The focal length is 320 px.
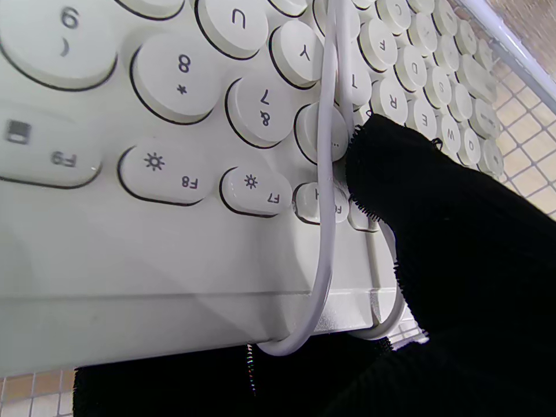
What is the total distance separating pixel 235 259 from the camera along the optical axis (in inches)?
3.25

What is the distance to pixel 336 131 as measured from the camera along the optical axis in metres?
0.101

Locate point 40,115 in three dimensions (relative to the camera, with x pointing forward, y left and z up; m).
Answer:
(0.064, 0.046, 0.018)

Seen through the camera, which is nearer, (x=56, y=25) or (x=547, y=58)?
(x=56, y=25)

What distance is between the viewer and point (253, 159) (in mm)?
90

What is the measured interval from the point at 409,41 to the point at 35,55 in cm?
13.5

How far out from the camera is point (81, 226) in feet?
0.218

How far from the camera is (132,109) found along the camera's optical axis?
74mm

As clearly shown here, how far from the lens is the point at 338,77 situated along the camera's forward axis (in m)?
0.107

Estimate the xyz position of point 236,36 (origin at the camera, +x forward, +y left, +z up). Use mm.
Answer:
(86, 11, 46)

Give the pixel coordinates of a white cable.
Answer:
(324, 174)

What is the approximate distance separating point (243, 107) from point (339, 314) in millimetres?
68

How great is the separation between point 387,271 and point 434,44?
0.113 metres

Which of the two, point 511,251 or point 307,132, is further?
point 307,132

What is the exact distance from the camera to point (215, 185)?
0.083 meters

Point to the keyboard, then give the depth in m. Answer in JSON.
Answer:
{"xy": [113, 231], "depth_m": 0.069}

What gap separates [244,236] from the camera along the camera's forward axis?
0.085 metres

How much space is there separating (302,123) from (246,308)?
0.186 ft
